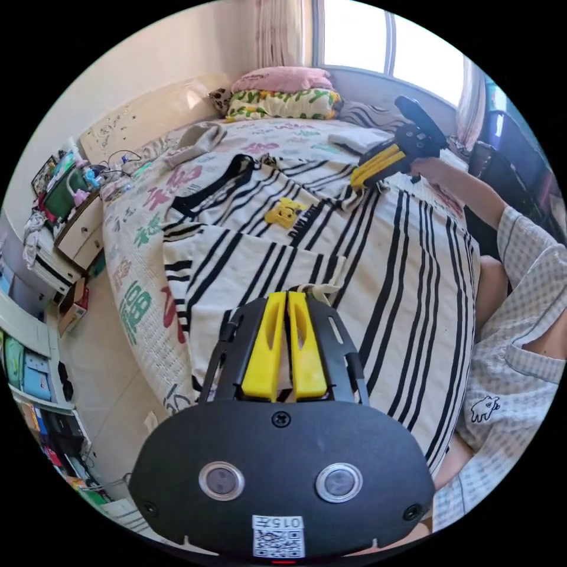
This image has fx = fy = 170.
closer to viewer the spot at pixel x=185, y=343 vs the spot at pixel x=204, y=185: spot at pixel x=185, y=343
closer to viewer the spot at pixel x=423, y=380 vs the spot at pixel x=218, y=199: spot at pixel x=423, y=380
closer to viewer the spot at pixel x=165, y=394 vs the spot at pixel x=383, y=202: spot at pixel x=165, y=394
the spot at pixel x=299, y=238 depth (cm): 25.2
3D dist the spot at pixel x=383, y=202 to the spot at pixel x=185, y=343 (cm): 44.1
